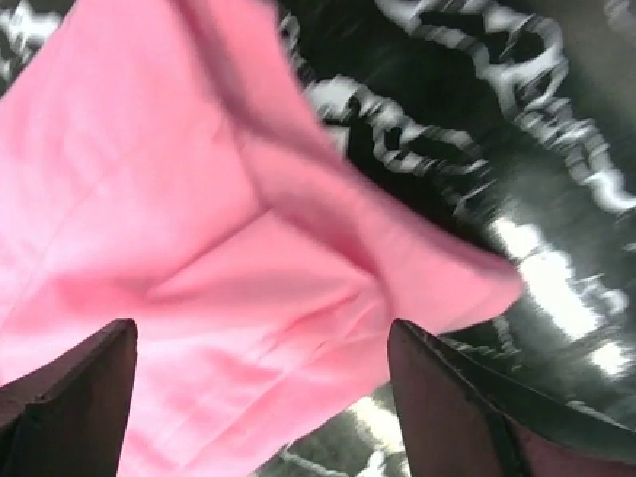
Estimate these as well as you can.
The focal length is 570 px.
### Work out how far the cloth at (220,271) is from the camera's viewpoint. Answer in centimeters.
23.9 centimeters.

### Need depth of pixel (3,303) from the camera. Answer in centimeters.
26.9 centimeters.

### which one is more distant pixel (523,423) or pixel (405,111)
Pixel (405,111).

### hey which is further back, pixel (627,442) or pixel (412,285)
Pixel (412,285).

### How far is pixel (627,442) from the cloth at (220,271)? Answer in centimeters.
18.3 centimeters.

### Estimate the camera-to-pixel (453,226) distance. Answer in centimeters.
24.0 centimeters.

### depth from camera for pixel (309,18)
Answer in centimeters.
23.3 centimeters.

